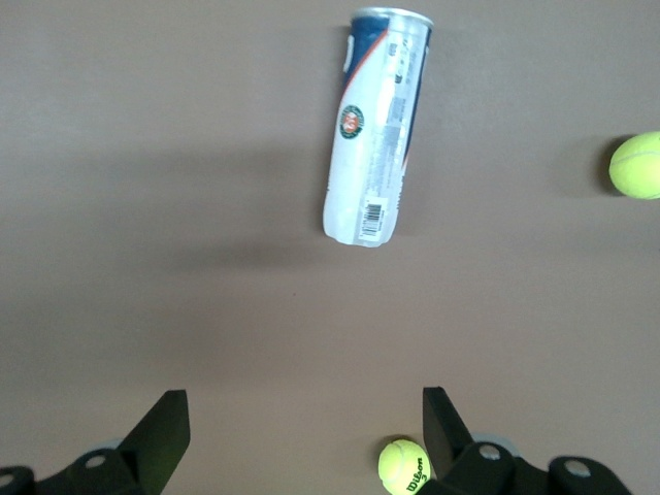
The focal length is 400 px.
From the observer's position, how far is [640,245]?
45.8 cm

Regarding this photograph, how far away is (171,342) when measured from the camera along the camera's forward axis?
0.502m

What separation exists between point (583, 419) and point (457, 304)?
0.826 feet

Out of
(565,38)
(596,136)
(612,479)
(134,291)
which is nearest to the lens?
(612,479)

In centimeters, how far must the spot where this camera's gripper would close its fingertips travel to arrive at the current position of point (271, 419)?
41.6

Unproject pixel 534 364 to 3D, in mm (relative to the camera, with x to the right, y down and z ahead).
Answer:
(259, 148, 508)

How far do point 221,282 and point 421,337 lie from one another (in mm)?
255

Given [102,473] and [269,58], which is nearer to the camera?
[102,473]

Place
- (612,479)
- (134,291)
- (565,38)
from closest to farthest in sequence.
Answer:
(612,479)
(565,38)
(134,291)

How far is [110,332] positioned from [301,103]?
366mm

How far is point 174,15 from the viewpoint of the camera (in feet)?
1.283

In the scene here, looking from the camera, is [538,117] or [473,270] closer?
[538,117]

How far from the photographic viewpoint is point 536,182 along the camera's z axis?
0.437 metres

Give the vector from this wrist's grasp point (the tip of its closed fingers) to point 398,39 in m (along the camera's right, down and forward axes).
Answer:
(0.066, -0.235, 0.168)

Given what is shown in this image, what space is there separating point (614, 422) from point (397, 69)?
541mm

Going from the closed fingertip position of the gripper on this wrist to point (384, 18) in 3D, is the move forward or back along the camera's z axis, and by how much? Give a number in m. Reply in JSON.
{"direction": "forward", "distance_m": 0.165}

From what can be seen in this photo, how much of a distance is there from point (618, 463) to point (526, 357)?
22.9 cm

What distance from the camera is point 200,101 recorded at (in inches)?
16.35

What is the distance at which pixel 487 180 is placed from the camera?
1.436 ft

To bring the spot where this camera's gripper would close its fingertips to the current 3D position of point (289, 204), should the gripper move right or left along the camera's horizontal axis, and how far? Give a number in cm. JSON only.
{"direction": "left", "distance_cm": 3.8}

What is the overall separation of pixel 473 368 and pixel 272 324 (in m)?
0.263

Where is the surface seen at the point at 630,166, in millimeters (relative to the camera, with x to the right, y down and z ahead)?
(295, -82, 391)

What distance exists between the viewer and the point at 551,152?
1.402 ft

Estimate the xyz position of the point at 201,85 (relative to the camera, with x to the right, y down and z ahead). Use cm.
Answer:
(-13.5, -17.0, 41.0)

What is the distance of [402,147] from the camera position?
365 millimetres

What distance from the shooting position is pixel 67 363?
1.681ft
